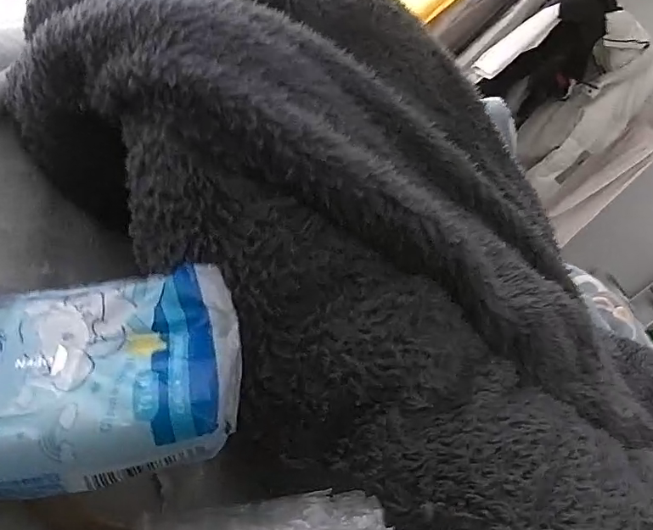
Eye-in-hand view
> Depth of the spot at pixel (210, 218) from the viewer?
Close to 0.138 metres.
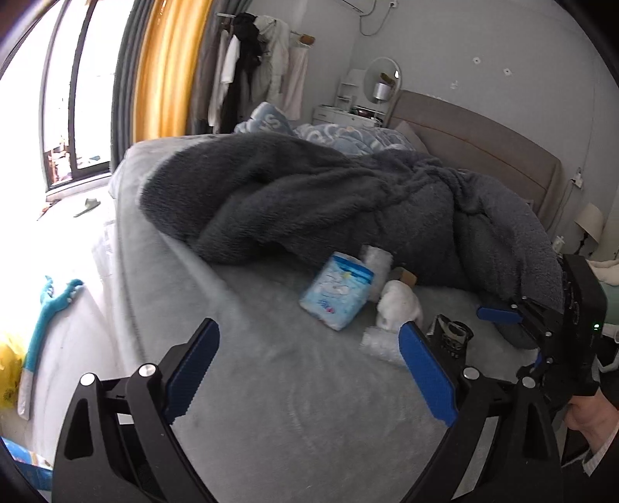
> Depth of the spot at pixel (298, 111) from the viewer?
Close to 1.790 metres.
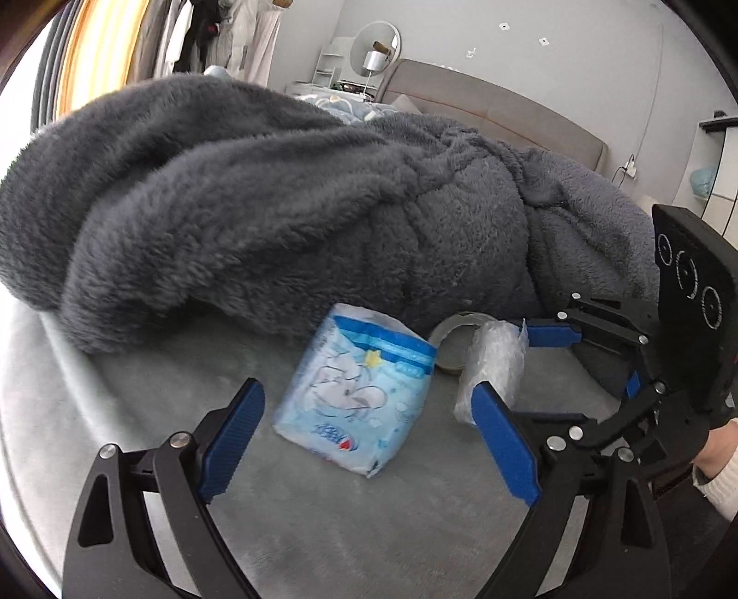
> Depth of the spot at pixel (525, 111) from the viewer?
Close to 1.250 metres.
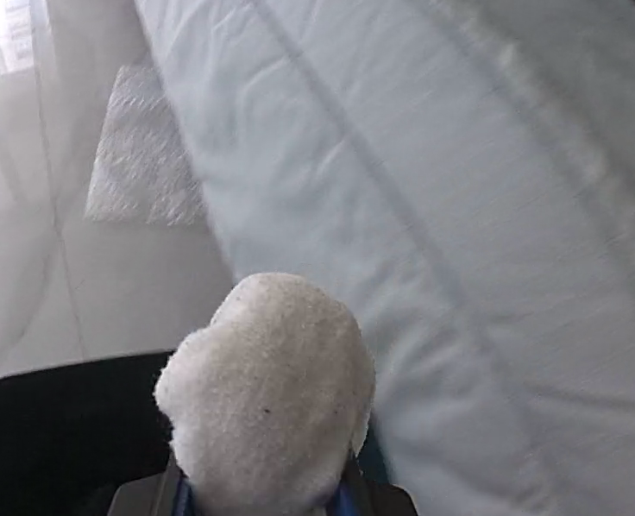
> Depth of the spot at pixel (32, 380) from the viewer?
Close to 0.217 metres.
